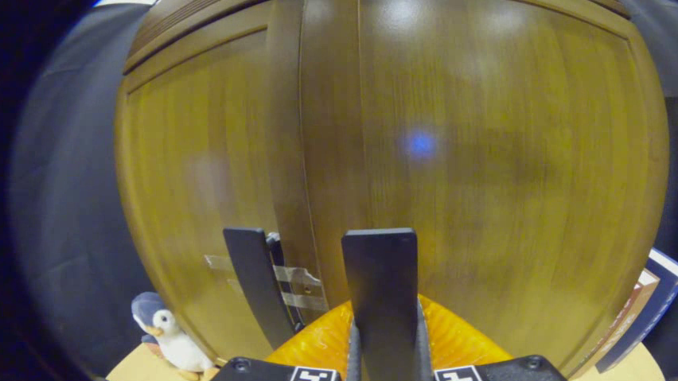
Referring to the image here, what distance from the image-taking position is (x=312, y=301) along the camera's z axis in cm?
17.1

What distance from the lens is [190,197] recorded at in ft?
0.619

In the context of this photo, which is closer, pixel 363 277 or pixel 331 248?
pixel 363 277

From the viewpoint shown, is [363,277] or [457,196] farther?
[457,196]

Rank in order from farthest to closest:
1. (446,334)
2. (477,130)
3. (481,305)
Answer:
(481,305) → (477,130) → (446,334)

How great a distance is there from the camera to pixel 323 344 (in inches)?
3.48

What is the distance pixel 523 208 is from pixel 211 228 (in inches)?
8.80

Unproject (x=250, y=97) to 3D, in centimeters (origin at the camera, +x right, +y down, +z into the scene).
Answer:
(-6.0, -6.8, 15.1)

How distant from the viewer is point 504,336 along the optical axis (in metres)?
0.139

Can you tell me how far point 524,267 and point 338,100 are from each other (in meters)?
0.160

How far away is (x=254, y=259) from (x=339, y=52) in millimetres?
138

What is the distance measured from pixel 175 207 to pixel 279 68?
0.163 m

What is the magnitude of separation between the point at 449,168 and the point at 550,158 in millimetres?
61

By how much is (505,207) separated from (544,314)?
0.115 m

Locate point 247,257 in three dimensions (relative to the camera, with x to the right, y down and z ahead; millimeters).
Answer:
(-54, 43, 137)

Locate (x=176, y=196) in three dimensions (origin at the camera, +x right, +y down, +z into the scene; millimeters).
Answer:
(-147, 4, 195)

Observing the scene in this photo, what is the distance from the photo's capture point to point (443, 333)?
0.282ft

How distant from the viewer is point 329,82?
0.417 ft

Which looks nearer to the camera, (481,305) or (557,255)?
(557,255)

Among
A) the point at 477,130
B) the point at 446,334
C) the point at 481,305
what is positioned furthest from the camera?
the point at 481,305

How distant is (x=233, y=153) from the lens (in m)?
0.165

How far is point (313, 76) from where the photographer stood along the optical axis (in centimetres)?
12.8

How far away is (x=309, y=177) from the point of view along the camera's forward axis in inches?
5.61
